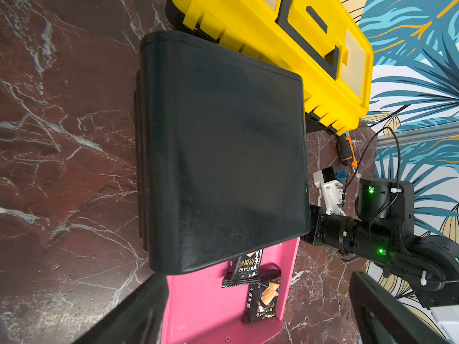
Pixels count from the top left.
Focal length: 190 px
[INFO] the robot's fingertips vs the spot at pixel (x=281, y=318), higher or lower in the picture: higher
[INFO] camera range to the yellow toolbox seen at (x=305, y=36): 28cm
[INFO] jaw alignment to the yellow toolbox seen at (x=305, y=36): 7cm to the right, 13cm up
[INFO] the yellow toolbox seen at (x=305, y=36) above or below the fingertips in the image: above
